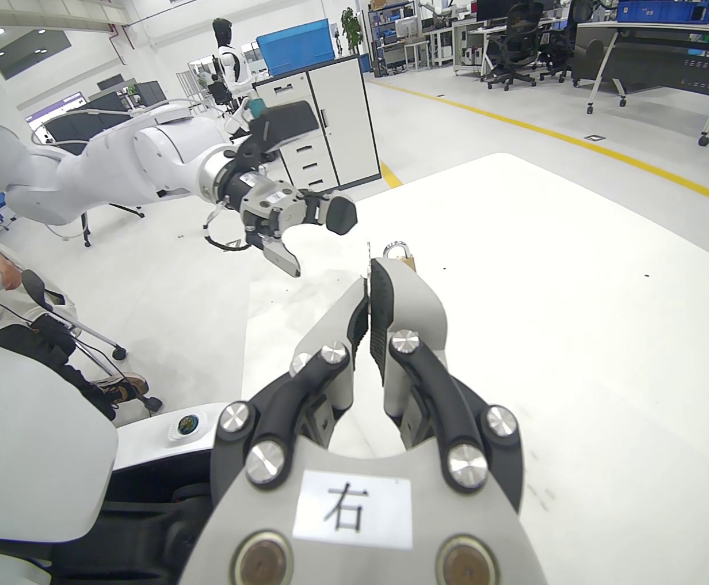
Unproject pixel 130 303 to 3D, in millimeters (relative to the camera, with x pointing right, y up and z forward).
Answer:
(-1869, -95, 2250)

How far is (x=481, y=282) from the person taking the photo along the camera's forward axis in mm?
353

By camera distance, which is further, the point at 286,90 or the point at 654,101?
the point at 654,101

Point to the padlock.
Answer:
[400, 253]

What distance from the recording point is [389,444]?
256 mm

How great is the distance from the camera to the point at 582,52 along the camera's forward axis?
8.698ft

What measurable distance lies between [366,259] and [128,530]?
2.607 feet

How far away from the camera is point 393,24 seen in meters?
4.88

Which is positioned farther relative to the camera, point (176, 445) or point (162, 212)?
point (162, 212)

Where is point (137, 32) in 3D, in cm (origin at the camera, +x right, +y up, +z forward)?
(-435.8, 515.2, 466.3)

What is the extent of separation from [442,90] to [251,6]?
4.16 meters

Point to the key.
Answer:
[369,257]

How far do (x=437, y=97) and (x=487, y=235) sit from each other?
484.8 cm

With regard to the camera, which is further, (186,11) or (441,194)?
(186,11)

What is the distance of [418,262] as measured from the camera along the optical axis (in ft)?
1.36

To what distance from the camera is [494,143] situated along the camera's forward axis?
2415 mm

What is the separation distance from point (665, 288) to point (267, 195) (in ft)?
1.51

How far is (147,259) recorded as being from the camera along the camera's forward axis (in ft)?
9.13

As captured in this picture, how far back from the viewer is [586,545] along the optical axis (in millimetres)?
171
